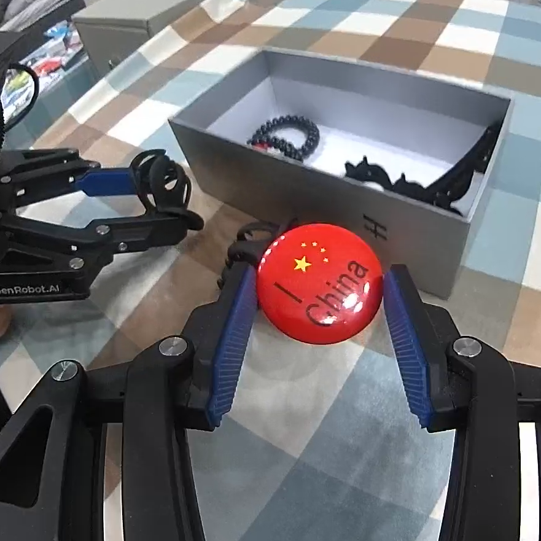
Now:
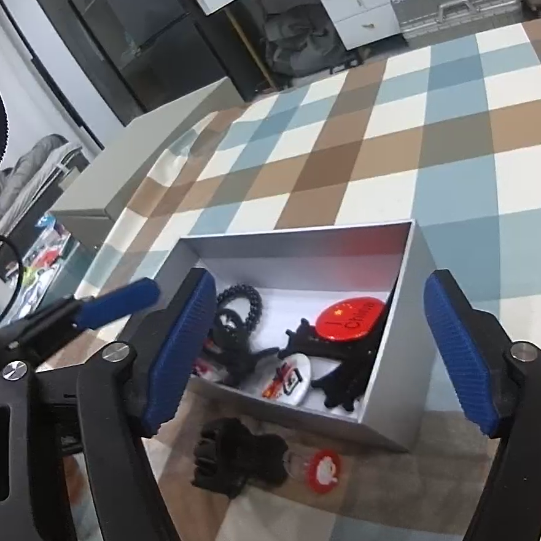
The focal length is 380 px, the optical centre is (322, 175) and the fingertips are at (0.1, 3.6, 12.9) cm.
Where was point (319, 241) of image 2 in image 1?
[405, 87]
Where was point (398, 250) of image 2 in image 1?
[481, 122]
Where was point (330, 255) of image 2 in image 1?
[410, 105]
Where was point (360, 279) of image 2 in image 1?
[427, 139]
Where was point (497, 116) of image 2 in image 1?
out of view
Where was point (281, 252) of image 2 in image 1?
[360, 89]
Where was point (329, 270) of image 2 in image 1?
[401, 121]
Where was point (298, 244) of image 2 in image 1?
[381, 84]
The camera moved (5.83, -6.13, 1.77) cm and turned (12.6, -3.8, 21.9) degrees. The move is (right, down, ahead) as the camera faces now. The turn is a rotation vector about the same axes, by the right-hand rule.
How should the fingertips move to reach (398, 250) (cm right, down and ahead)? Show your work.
Same point in image 1: (481, 122)
Lens distortion: too large to triangulate
Estimated depth ≈ 18.9 cm
Right of the camera = (x − centre x) × depth / focal length = (398 − 322) × 18.9 / 380 = 3.8 cm
Down from the camera = (y − centre y) × depth / focal length = (250 − 175) × 18.9 / 380 = 3.7 cm
Offset = (right, down, depth) − fingertips = (3.8, 3.7, 18.9) − (0.1, 3.6, 12.9) = (3.7, 0.1, 6.0) cm
If I closed now, would that point be between the fingertips? no
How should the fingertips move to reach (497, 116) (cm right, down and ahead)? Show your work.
Same point in image 1: out of view, so can't triangulate
Estimated depth ≈ 30.0 cm
Right of the camera ≈ 15.2 cm
Down from the camera ≈ -5.1 cm
Offset = (right, down, depth) − fingertips = (15.2, -5.1, 30.0) − (0.1, 3.6, 12.9) = (15.1, -8.7, 17.1) cm
If I closed now, would that point be between the fingertips? no
